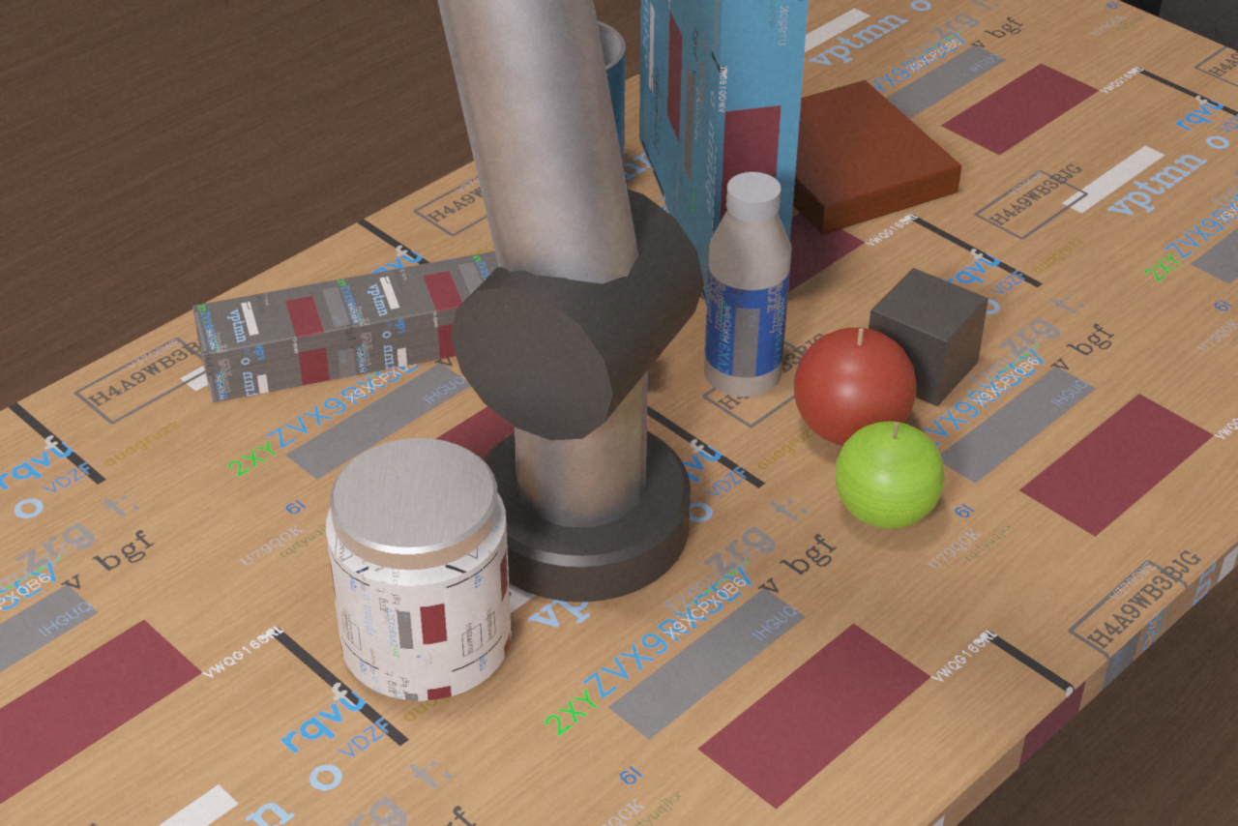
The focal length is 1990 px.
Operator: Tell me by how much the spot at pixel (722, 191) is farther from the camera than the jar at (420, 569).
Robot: That's about 246 mm.
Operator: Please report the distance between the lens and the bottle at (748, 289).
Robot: Maybe 1138 mm.
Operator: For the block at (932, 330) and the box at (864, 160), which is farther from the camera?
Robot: The box, by depth.
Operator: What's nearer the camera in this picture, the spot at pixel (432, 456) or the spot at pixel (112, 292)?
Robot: Looks like the spot at pixel (432, 456).
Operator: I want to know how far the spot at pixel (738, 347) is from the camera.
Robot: Maybe 1167 mm.
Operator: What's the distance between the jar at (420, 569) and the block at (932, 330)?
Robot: Somewhere around 370 mm.
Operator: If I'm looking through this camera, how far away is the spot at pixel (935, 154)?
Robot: It's 1345 mm away.
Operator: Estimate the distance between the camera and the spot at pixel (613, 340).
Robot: 952 mm or so.
